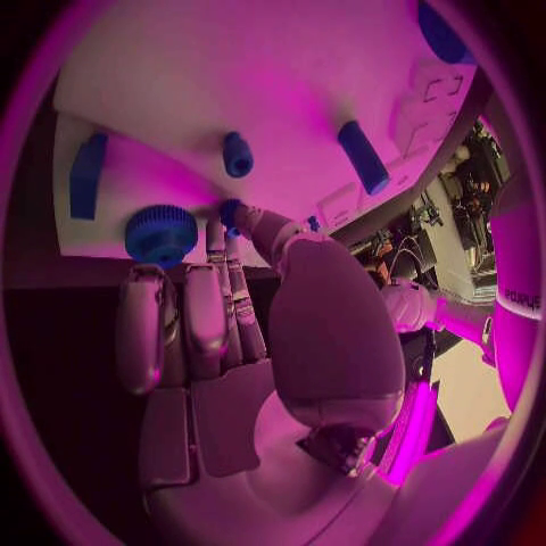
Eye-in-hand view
Estimate how far from the lens the small blue peg at pixel (232,209) is.
A: 7.2 cm
B: 11.3 cm
-> B: 11.3 cm
Quick one: the blue gear at pixel (160,233) or the blue cylinder at pixel (363,157), which is farther out from the camera?
A: the blue cylinder
B: the blue gear
-> B: the blue gear
Work out how far the point at (172,198) is from the blue cylinder at pixel (363,157).
A: 12.0 cm
B: 17.3 cm
-> A: 12.0 cm
Judge whether the point at (167,178) lies more than 4 cm away from the camera.
A: Yes
B: No
-> A: Yes
How much is the distance from the point at (256,175) to the blue gear at pixel (160,233)?
A: 4.6 cm
B: 7.5 cm
-> B: 7.5 cm
Which one is more distant from the lens: the point at (172,198) or the point at (378,170)?
A: the point at (378,170)
B: the point at (172,198)
-> B: the point at (172,198)
Determine the distance from the point at (360,205) to the small blue peg at pixel (232,209).
A: 46.4 cm
B: 10.2 cm
C: 21.8 cm
-> C: 21.8 cm
Compute the depth of the point at (360,205) in camera coordinates.
A: 41.7 cm
B: 22.2 cm
-> B: 22.2 cm
